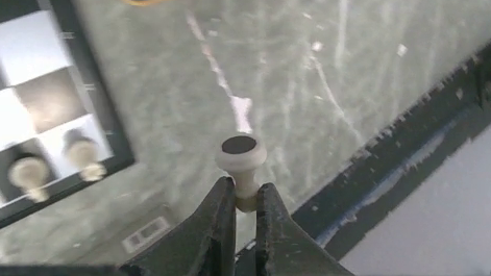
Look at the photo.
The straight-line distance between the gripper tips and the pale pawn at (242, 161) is 2 cm.
